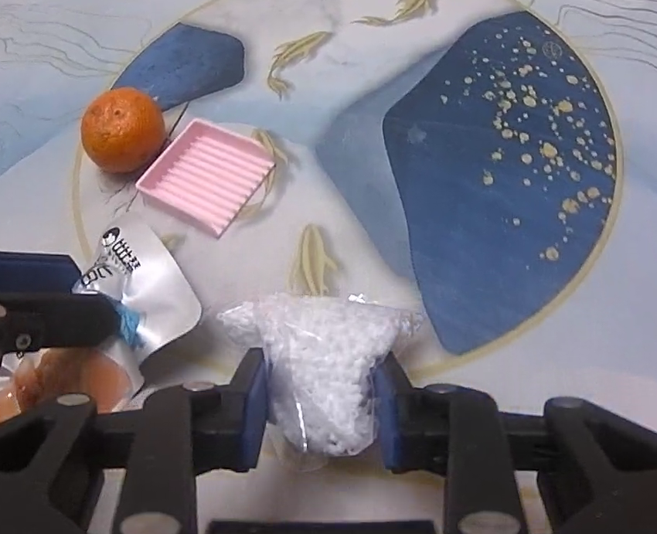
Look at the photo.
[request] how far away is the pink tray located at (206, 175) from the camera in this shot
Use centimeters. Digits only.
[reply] 23.6
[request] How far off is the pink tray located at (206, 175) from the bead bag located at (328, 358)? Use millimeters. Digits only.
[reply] 124
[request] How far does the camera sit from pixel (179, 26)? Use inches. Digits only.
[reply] 11.8
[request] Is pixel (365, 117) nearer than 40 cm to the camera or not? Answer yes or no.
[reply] Yes
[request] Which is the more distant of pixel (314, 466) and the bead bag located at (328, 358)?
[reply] pixel (314, 466)
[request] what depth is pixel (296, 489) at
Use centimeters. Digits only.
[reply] 17.2
